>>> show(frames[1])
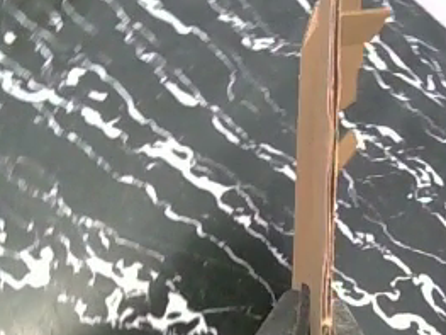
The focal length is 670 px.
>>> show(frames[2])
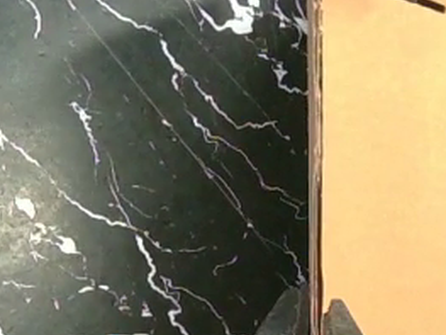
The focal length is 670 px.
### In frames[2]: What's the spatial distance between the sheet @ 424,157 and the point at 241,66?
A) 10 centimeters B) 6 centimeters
A)

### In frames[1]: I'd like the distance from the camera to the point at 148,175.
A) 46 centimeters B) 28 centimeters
A)

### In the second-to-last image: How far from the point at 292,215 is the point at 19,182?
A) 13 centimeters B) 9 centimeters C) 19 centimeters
C)

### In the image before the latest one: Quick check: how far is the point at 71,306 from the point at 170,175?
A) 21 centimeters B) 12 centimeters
B)

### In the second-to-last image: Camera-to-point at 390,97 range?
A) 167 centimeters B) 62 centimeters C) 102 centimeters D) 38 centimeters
B)

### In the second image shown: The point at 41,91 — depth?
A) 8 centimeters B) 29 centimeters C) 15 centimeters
B)

